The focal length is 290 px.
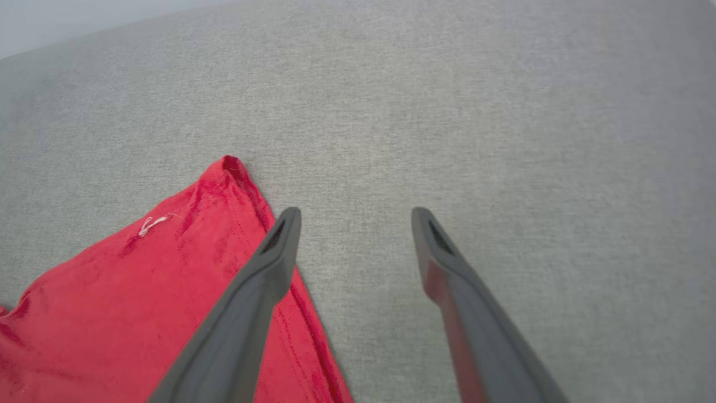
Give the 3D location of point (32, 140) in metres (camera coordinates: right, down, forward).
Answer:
(-0.345, -0.065, 0.277)

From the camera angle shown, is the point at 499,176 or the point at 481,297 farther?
the point at 499,176

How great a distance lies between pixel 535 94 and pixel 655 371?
186 mm

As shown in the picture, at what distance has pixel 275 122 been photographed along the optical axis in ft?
0.757

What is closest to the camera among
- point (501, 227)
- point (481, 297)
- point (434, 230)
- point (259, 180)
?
point (481, 297)

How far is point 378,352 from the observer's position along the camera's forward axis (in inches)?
6.53

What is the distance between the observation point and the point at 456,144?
20.2 centimetres

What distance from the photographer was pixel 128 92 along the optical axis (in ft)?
0.914

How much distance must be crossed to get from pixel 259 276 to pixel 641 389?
207 millimetres

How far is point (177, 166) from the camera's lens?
0.748 ft

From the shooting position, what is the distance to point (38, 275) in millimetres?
212

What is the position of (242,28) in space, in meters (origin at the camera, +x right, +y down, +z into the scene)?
(-0.124, -0.186, 0.297)

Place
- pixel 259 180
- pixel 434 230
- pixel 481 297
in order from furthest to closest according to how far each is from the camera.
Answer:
pixel 259 180 > pixel 434 230 > pixel 481 297

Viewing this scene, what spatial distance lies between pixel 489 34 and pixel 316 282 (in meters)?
0.244

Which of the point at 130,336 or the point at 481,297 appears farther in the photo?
the point at 130,336

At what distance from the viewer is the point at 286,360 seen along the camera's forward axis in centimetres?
16.7

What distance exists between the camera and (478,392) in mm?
58

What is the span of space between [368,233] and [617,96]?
20.7cm

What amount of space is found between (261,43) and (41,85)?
0.302 meters

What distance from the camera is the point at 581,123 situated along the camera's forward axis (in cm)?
19.8

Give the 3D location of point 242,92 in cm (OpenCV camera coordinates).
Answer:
(-10.3, -9.7, 25.0)

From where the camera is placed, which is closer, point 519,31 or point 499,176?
point 499,176

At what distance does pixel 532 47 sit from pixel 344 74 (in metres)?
0.154
